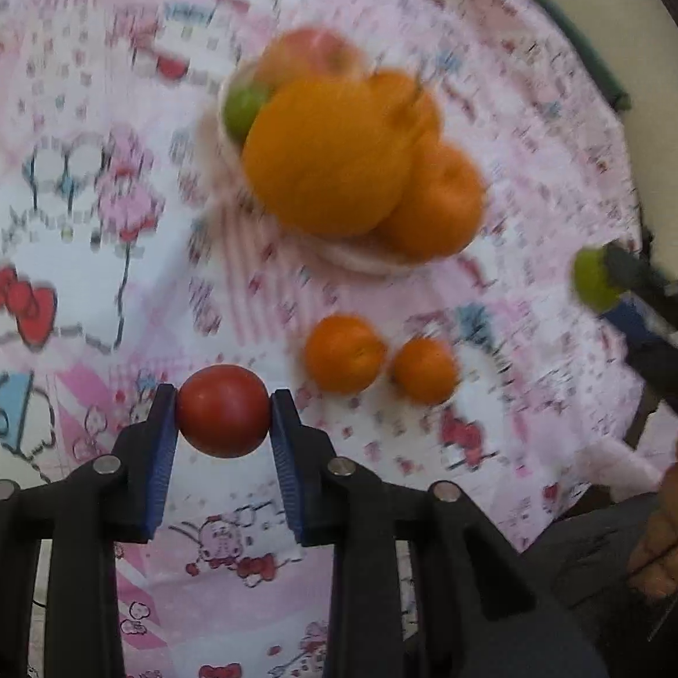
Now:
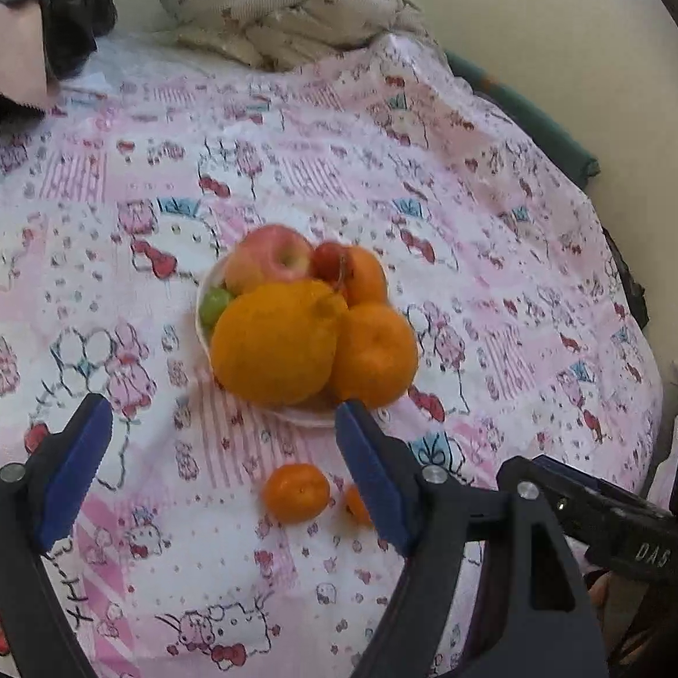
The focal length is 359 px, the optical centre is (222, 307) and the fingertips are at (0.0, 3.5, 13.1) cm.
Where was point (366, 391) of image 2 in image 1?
[433, 234]
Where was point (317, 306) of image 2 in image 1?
[399, 111]
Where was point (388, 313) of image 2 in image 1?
[453, 150]
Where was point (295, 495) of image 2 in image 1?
[351, 359]
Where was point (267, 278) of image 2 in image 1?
[317, 78]
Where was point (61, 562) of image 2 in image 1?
[42, 462]
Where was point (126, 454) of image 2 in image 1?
[124, 298]
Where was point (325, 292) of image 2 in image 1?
[409, 96]
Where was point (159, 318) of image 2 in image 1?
[167, 124]
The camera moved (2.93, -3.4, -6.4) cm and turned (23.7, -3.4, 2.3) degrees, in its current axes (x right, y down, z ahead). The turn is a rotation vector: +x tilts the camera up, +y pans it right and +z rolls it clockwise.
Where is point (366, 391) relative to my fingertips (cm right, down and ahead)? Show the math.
In image 1: (433, 234)
Lens distortion: too large to triangulate
Depth ≈ 23.6 cm
Right of the camera ≈ 10.3 cm
Down from the camera ≈ 6.0 cm
From the fingertips = (right, down, depth) - fingertips = (10.3, 6.0, 23.6) - (0.0, 3.5, 13.1) = (10.3, 2.5, 10.5) cm
Between the fingers? no
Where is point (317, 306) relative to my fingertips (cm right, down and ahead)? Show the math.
In image 1: (399, 111)
Lens distortion: too large to triangulate
Depth ≈ 22.1 cm
Right of the camera ≈ 6.0 cm
Down from the camera ≈ 0.0 cm
From the fingertips = (right, down, depth) - fingertips = (6.0, 0.0, 22.1) - (0.0, 3.5, 13.1) = (6.0, -3.5, 9.0) cm
Between the fingers? no
